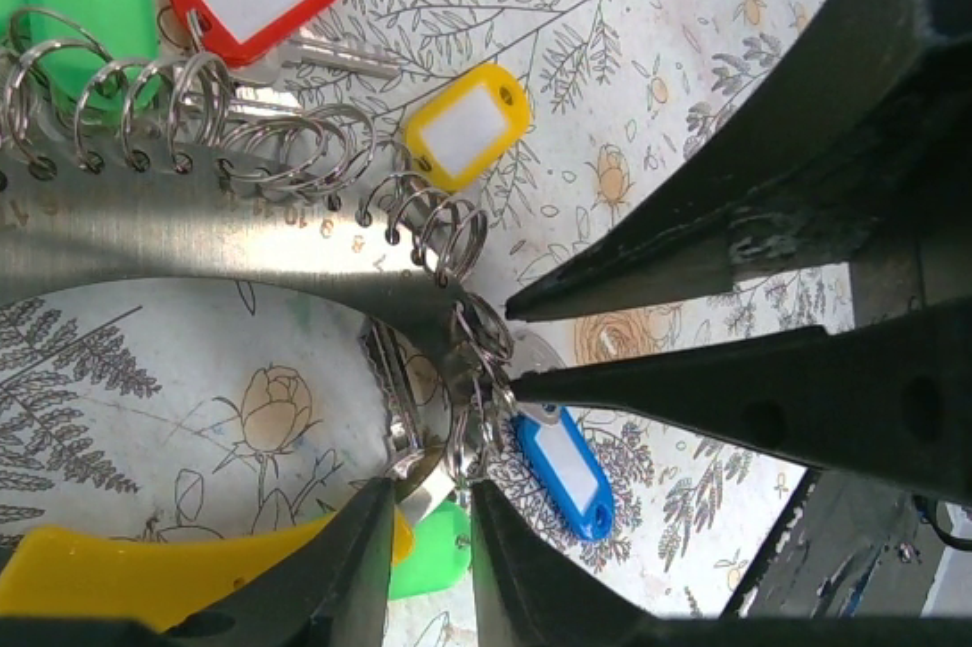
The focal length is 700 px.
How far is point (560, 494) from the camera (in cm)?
19.4
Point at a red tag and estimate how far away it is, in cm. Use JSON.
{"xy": [252, 8], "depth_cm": 14.6}
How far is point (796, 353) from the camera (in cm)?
10.0
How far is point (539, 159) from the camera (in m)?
0.202
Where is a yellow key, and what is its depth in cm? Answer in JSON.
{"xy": [478, 118], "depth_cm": 18.3}
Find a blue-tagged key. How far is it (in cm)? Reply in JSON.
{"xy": [566, 466], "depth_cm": 19.6}
